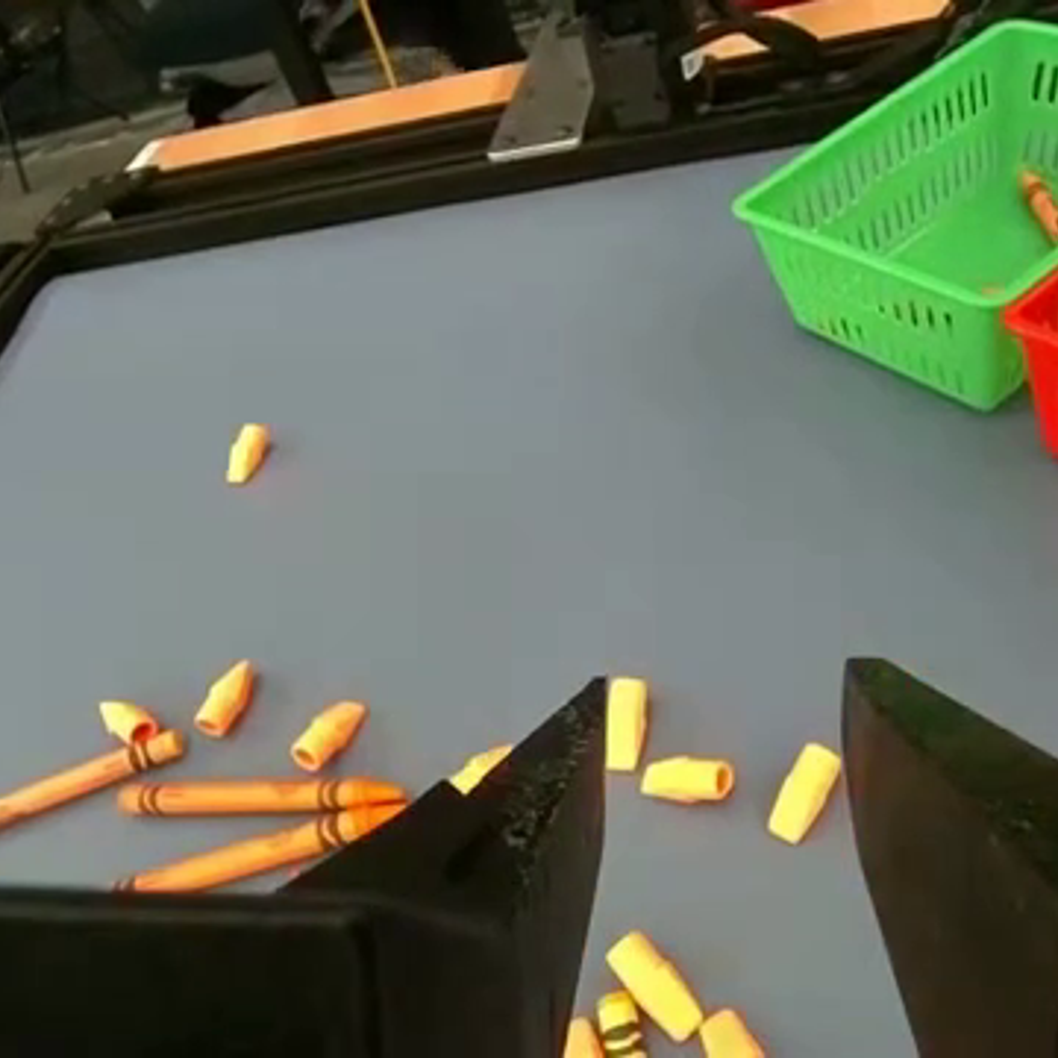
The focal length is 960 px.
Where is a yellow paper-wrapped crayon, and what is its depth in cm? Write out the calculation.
Location: (327, 736)
Endpoints: (298, 765), (360, 703)
Apparent span = √((360 - 298)² + (765 - 703)²) = 88 px
Physical span ≈ 2.5 cm
Distance from the camera = focal length · physical span / apparent span = 960 · 2.5 / 88 = 27.3 cm
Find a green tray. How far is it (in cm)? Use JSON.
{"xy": [871, 192], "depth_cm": 36.7}
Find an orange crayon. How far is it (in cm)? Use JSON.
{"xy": [107, 768], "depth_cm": 29.8}
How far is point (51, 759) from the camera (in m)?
0.313
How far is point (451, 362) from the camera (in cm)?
41.0
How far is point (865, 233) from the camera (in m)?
0.372
